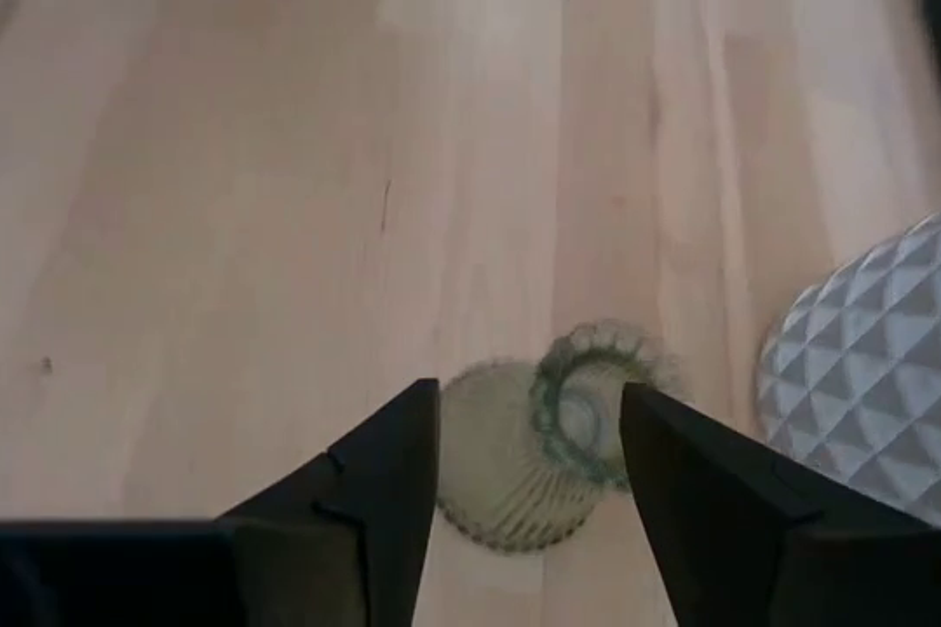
### What is the separation between the fingertips and the plant pot at (x=922, y=364) (millimetres)? Answer in a sentence.
The plant pot at (x=922, y=364) lies roughly 129 millimeters from the fingertips.

